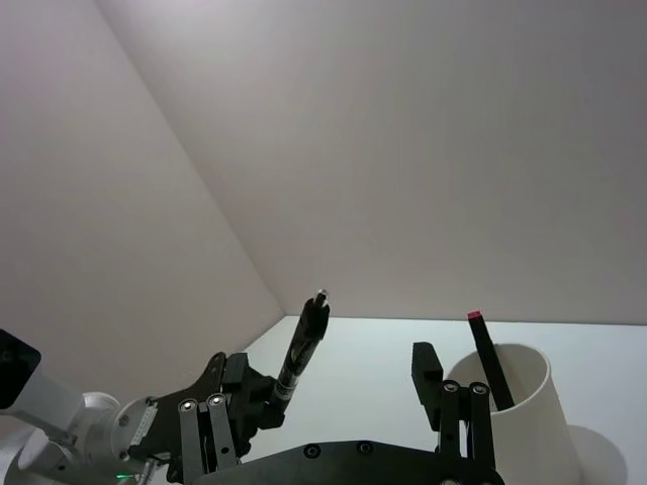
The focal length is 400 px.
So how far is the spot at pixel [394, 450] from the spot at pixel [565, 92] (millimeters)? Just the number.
397

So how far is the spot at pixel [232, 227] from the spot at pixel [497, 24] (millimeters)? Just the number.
791

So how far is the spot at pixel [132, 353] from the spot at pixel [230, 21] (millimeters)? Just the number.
694

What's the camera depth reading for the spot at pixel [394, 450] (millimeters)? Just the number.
112

